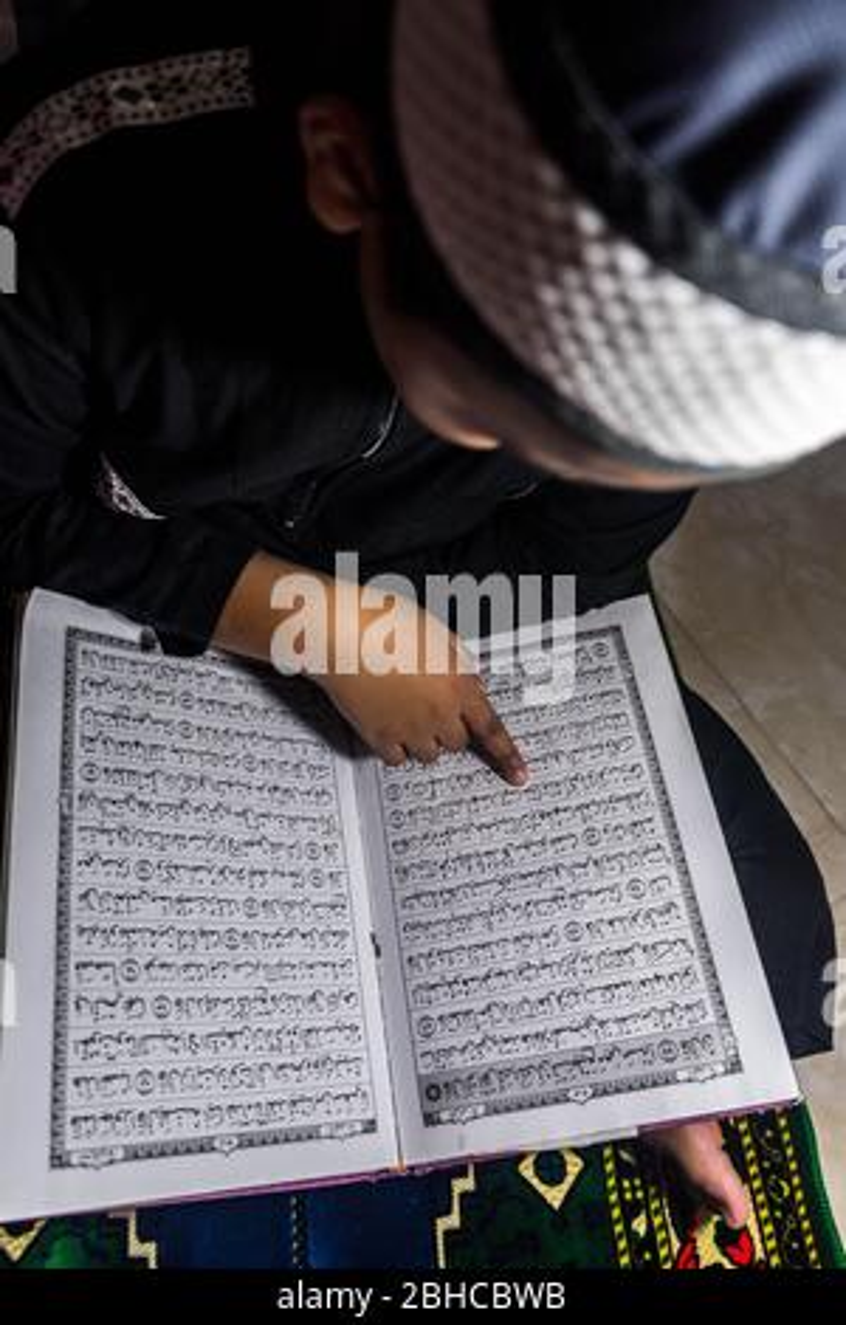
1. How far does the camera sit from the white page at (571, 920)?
34.6 in.
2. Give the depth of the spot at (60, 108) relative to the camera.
27.2 in.
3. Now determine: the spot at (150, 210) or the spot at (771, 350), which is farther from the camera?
The spot at (150, 210).
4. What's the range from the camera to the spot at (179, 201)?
27.6 in.
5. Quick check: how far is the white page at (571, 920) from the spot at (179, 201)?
14.5 in.
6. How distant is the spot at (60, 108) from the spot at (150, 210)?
1.8 in.
